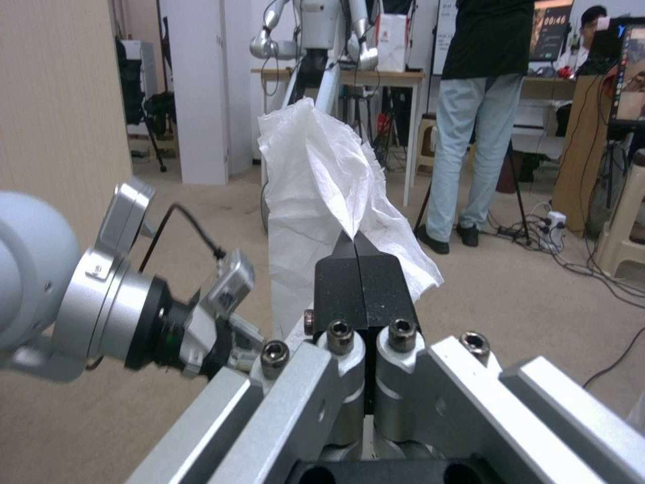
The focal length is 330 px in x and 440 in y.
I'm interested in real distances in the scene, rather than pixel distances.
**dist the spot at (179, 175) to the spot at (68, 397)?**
Roughly 2.06 m

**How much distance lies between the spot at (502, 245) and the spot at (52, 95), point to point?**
Roughly 2.18 m

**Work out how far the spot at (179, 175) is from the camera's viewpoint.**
Roughly 2.75 m

